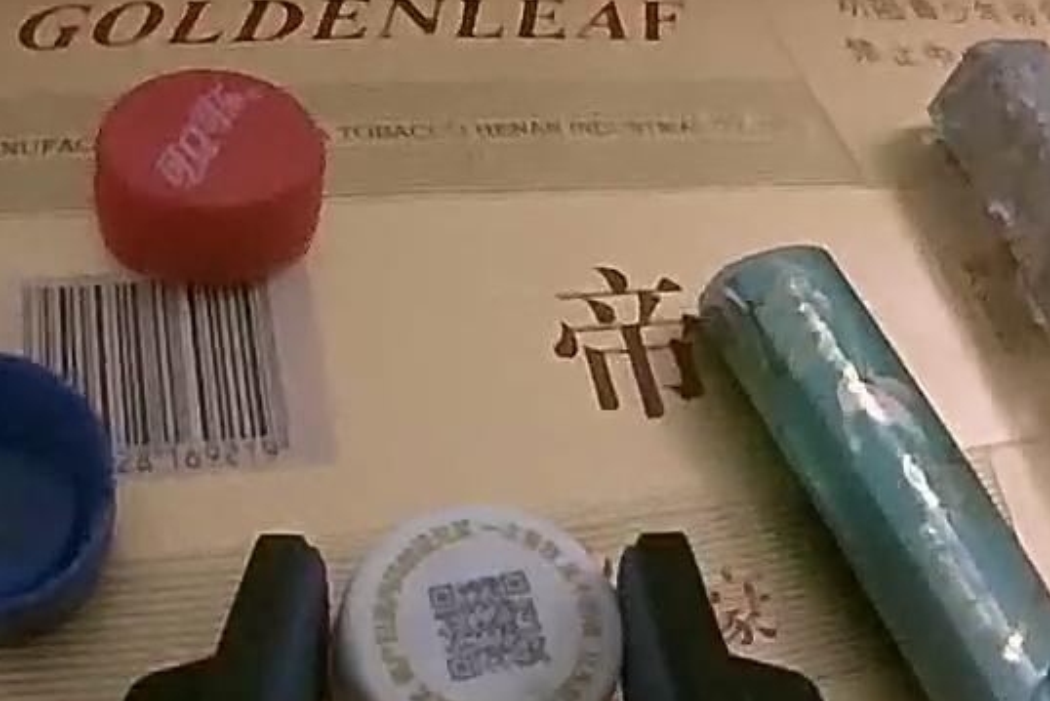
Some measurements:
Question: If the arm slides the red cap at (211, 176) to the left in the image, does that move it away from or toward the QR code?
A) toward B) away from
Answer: B

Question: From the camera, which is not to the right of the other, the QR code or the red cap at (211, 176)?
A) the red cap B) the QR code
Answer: A

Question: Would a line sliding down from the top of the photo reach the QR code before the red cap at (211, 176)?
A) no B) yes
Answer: A

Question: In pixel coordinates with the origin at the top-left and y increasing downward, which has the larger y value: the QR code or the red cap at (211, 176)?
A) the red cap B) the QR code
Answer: B

